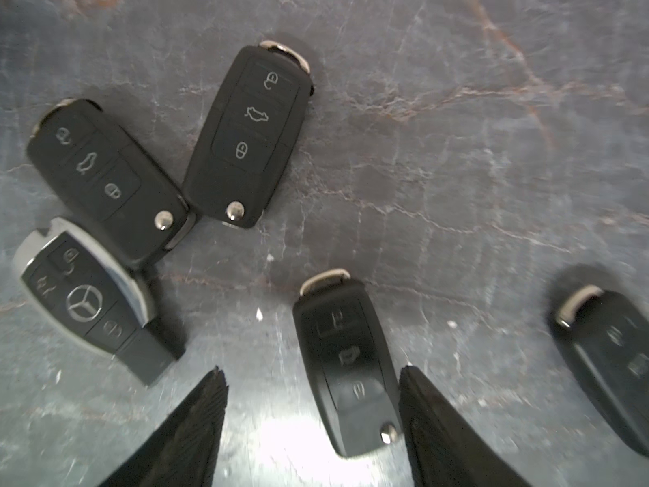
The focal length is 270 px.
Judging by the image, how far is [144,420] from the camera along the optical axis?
12.2 centimetres

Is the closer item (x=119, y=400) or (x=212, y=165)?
(x=212, y=165)

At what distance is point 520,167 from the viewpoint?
125 mm

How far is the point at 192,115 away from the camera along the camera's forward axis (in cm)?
11.4

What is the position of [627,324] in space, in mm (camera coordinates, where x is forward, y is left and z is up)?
(115, -120, -30)

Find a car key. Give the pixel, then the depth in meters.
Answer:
(349, 371), 0.107 meters

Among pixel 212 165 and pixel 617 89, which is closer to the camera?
pixel 212 165

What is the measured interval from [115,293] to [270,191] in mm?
71

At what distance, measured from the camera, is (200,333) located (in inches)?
4.75

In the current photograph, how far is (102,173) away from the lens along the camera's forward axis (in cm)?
9.8

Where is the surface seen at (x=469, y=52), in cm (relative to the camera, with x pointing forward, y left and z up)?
(12.0, -6.4, 7.9)

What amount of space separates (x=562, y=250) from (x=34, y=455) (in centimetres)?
25.3

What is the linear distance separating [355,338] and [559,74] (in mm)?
140

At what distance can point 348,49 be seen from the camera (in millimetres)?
117

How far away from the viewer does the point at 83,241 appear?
0.10 meters

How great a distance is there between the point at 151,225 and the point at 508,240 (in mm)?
151

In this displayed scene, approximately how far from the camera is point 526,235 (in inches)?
4.98
